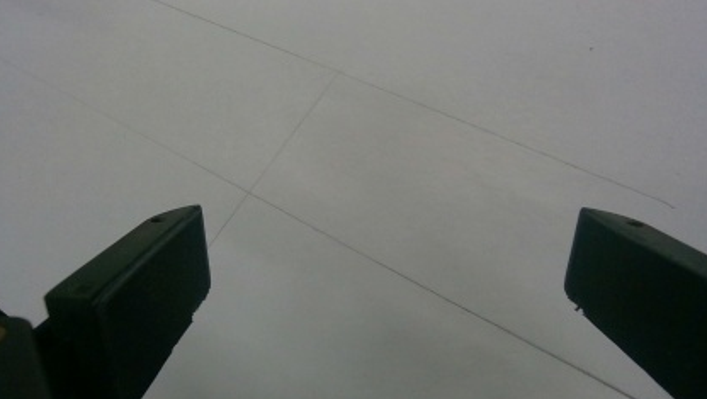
From the lens, pixel x=141, y=235 is about 73 mm away.
Pixel x=502, y=50 and pixel x=699, y=201 are 129 mm apart.
The 3D distance between pixel x=539, y=150 and pixel x=141, y=235 comes to 190 mm.
